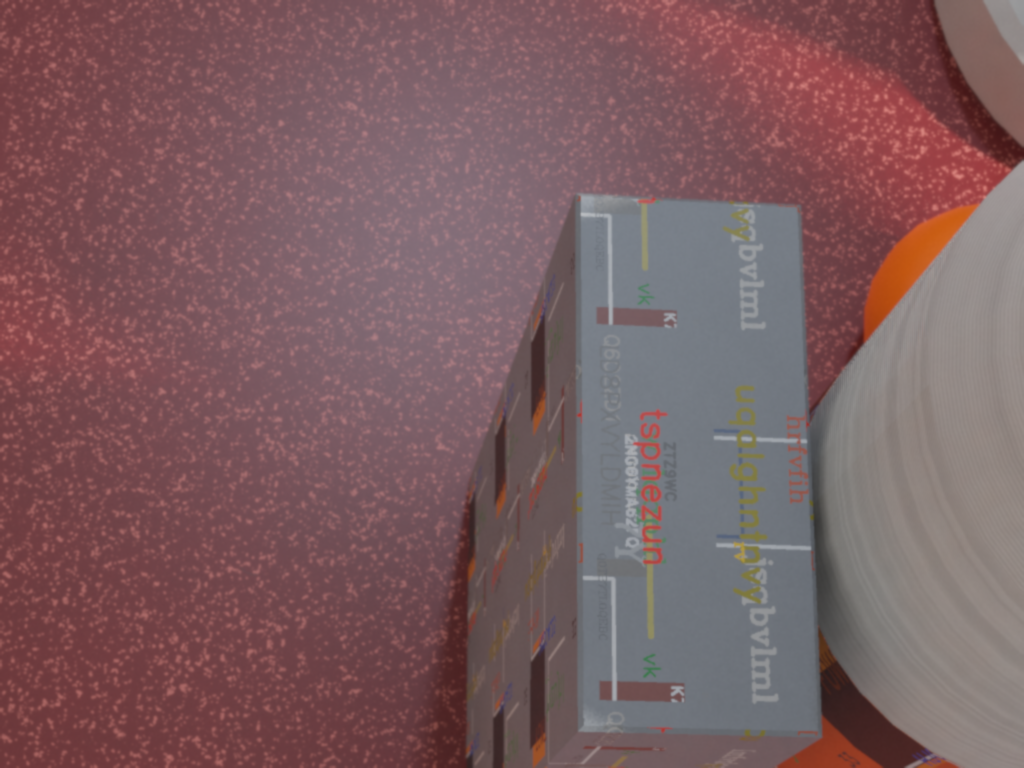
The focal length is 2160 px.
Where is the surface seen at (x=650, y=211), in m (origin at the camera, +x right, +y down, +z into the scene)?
(0.023, -0.029, 0.358)

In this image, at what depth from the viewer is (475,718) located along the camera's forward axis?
0.485m

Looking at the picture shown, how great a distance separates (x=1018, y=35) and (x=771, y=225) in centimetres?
21.1

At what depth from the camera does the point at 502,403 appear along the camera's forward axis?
45.6cm

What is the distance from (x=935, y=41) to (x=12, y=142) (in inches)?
9.58

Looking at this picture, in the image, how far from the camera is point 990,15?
0.547 m

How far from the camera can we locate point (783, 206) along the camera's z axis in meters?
0.361

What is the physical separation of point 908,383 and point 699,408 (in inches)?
1.99

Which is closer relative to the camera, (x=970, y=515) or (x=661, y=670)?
(x=970, y=515)

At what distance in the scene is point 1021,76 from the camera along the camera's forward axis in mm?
547

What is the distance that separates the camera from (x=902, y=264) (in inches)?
20.11

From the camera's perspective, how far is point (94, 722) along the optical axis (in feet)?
1.626

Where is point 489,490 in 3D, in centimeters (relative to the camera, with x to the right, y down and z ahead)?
(-0.5, 2.3, 47.6)

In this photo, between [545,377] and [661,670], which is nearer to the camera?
[661,670]

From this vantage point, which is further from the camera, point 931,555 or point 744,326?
point 744,326

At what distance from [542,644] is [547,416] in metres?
0.040

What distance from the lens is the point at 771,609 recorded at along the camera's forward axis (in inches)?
13.33
